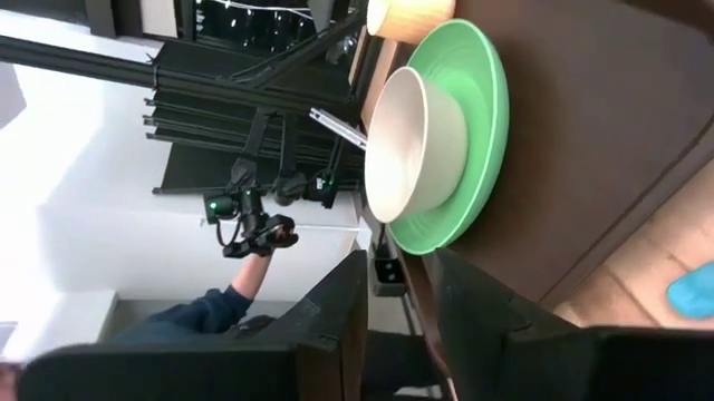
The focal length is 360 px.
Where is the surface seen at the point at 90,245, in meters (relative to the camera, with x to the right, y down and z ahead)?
(-1.836, 0.296, 2.418)

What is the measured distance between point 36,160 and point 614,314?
119.26 inches

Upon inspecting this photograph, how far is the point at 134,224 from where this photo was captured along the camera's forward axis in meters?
2.418

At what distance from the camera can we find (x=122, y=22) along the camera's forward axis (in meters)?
3.239

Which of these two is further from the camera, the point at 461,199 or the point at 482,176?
the point at 461,199

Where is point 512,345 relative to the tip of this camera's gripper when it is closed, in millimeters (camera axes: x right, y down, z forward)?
(13, 4, -52)

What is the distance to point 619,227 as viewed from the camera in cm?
20.4

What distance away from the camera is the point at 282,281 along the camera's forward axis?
10.879 feet

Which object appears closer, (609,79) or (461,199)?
(609,79)

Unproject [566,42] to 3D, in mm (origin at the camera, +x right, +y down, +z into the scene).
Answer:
(159, -124, 278)

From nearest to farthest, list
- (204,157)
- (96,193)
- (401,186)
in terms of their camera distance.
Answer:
(401,186), (96,193), (204,157)

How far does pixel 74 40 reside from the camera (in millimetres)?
2929

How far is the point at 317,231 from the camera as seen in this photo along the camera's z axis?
3187mm

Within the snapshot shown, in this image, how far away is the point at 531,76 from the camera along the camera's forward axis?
31.0cm

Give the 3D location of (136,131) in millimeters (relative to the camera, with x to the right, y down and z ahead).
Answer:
(-1593, -494, 2529)

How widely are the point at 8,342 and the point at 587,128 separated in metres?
3.274

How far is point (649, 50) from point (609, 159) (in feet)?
0.223

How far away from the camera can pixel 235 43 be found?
3583mm

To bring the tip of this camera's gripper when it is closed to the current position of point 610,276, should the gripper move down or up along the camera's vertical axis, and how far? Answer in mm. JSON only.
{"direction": "down", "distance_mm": 29}

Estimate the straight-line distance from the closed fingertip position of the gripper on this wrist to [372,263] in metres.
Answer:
0.392

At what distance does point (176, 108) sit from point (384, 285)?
8.399 ft

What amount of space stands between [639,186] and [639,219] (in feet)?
0.108

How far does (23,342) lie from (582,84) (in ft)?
10.714

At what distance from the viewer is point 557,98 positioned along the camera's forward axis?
282mm

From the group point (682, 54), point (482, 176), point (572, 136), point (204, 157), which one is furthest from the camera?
point (204, 157)

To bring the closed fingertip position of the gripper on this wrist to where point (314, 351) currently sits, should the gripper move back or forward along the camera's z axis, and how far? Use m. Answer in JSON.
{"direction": "back", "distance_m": 0.066}

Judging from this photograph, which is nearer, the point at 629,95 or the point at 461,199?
the point at 629,95
